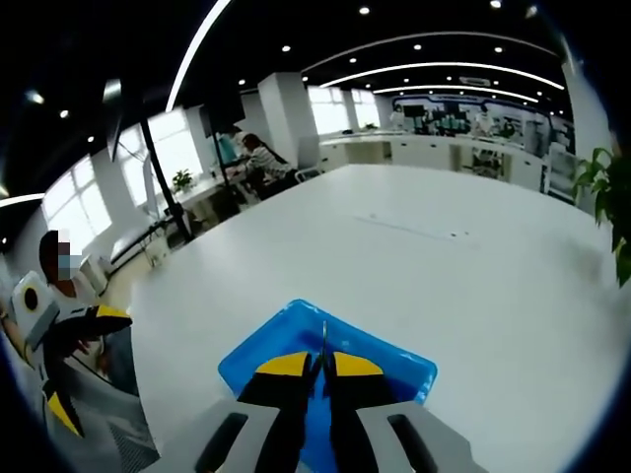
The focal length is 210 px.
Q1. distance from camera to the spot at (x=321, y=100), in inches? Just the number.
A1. 170.6

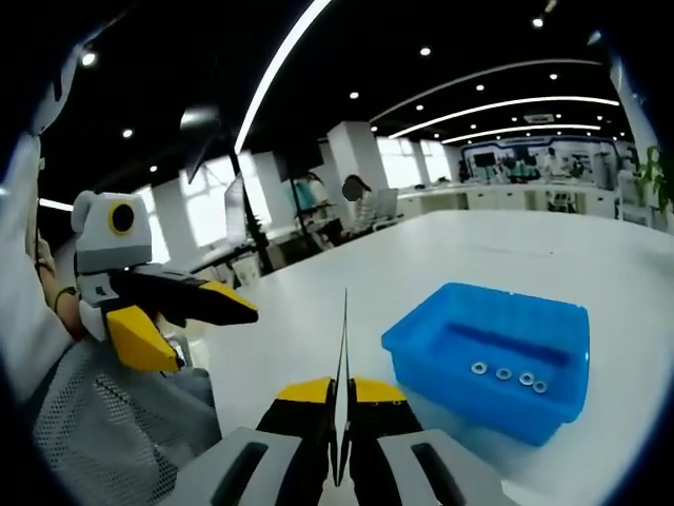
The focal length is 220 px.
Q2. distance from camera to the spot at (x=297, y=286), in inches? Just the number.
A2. 20.2

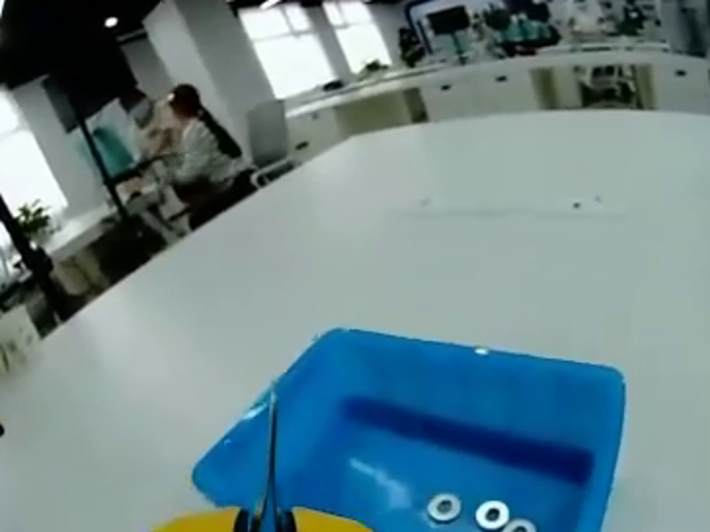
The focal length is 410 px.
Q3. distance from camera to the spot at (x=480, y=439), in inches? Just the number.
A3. 7.7

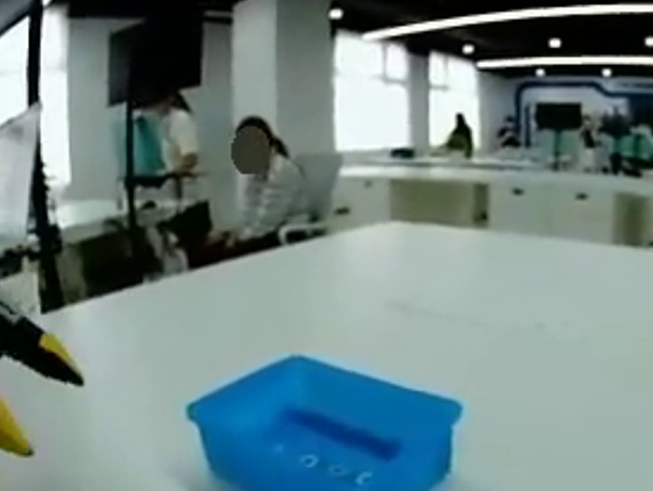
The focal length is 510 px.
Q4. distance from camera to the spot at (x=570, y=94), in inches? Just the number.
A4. 205.1

